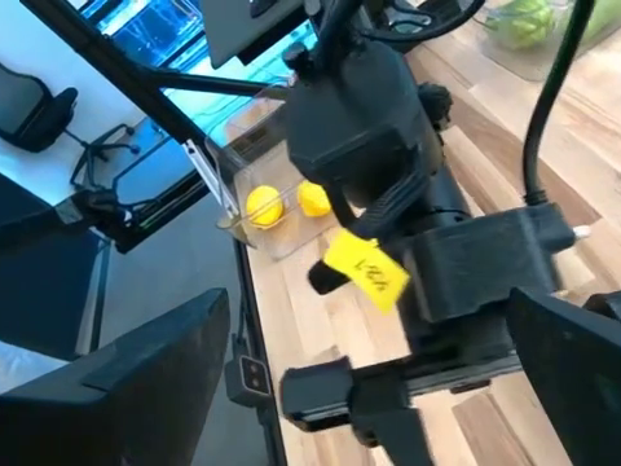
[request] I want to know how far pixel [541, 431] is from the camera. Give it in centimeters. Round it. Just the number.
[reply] 34
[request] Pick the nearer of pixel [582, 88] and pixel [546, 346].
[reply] pixel [546, 346]
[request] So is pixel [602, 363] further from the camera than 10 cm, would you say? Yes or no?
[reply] No.
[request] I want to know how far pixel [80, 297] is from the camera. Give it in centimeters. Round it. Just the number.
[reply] 255
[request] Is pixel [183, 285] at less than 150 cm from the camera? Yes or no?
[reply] No.
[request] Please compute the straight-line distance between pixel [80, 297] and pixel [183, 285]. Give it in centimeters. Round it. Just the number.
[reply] 79
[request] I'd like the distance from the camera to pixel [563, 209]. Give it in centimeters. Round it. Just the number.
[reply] 42
